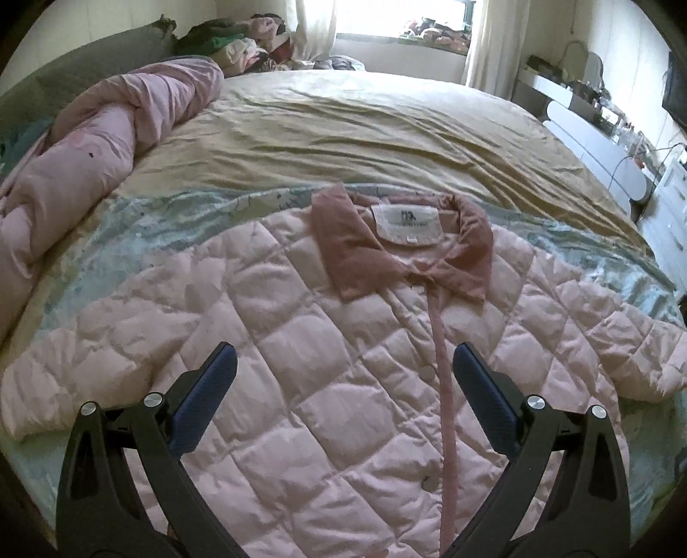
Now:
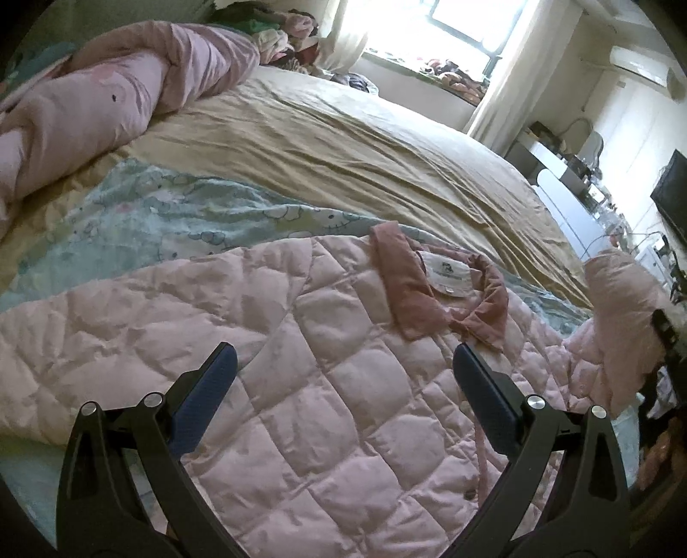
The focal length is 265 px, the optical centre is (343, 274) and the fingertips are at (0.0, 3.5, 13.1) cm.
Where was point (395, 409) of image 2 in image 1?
[328, 378]
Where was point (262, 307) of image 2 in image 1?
[199, 291]
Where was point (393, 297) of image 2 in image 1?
[329, 258]
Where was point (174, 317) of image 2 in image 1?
[137, 313]
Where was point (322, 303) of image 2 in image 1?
[252, 278]
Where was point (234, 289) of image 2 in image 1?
[180, 281]
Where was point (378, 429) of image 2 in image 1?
[306, 399]
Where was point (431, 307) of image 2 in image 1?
[376, 260]
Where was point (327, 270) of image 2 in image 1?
[260, 246]
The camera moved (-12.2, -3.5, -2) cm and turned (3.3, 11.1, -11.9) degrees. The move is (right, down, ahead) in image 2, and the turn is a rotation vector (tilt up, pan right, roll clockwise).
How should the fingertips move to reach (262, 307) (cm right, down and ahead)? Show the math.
Same point in image 1: (199, 291)
Lens distortion: too large to triangulate
Depth ~ 23.7 cm
Right of the camera ~ -7.5 cm
Down from the camera ~ 3.1 cm
From the fingertips = (right, down, depth) - fingertips = (-7.5, 3.1, 23.7) - (0.0, 3.5, 13.1) = (-7.5, -0.4, 10.6) cm
Would the fingertips close on that exact spot? no
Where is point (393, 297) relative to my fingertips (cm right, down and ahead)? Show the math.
Same point in image 1: (329, 258)
Lens distortion: small
With the camera's turn undone = (329, 258) rotated by (-3.3, -11.1, 11.9) degrees = (279, 265)
Shift in x = 279 - 393 = -114 px
Pixels from centre = 279 - 343 = -64 px
Depth = (focal length * move right - pixels from centre * move ahead) / shift = (265 * (-12.2) - (-64) * (-2)) / (-114) = (-3233 - 128) / (-114) = -3361 / (-114) = 29.5 cm
Right of the camera = (x - centre x) * depth / focal length = (393 - 343) * 29.5 / 265 = 5.6 cm
Down from the camera = (y - centre y) * depth / focal length = (297 - 274) * 29.5 / 265 = 2.6 cm
From the fingertips = (right, down, depth) - fingertips = (5.6, 2.6, 29.5) - (0.0, 3.5, 13.1) = (5.6, -0.9, 16.4) cm
Would the fingertips close on that exact spot? no
